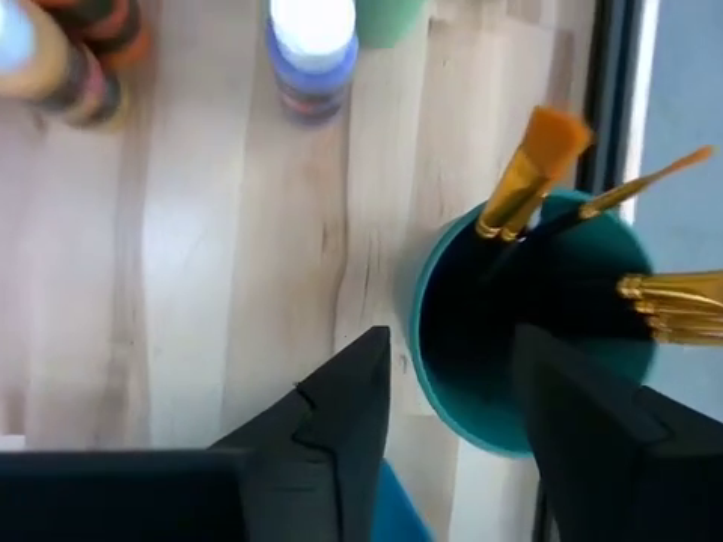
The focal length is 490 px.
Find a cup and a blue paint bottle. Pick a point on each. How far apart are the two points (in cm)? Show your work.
Cup: at (467, 389), depth ≈ 18.9 cm
Blue paint bottle: at (309, 32), depth ≈ 15.6 cm
Offset in the image plane ≈ 13.3 cm
Depth offset = 18.9 − 15.6 = 3.3 cm
Distance = √(offset in the image plane² + depth offset²) = √(13.3² + 3.3²) = 13.7 cm
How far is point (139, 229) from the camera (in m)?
0.239
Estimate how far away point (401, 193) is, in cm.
26.5
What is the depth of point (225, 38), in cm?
24.2
